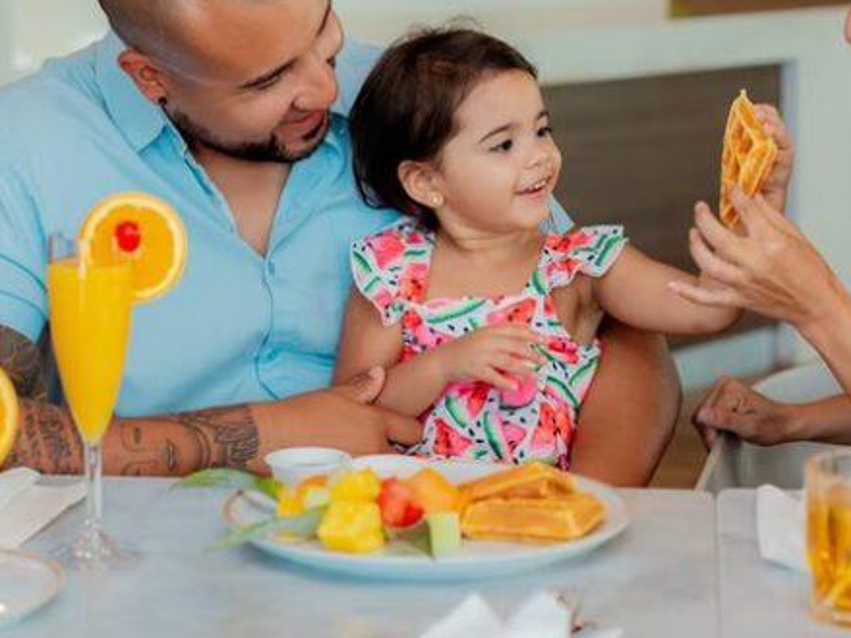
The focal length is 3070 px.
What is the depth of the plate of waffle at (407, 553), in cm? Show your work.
Opposite edges: (226, 517), (629, 517)
True size ≈ 25.2 cm
Size in pixels = 629 - 226 = 403 px
Depth = focal length · true size / size in pixels = 3070 · 25.2 / 403 = 192.0 cm
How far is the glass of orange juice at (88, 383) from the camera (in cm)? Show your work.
Opposite edges: (84, 248), (110, 565)
True size ≈ 20.2 cm
Size in pixels = √((110 - 84)² + (565 - 248)²) = 318 px
Depth = focal length · true size / size in pixels = 3070 · 20.2 / 318 = 195.0 cm
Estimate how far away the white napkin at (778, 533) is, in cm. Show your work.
Opposite edges: (779, 487), (782, 566)
True size ≈ 5.0 cm
Size in pixels = √((782 - 779)² + (566 - 487)²) = 79 px
Depth = focal length · true size / size in pixels = 3070 · 5.0 / 79 = 194.3 cm
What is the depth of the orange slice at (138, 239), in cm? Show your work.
Opposite edges: (77, 243), (187, 243)
True size ≈ 7.2 cm
Size in pixels = 187 - 77 = 110 px
Depth = focal length · true size / size in pixels = 3070 · 7.2 / 110 = 200.9 cm
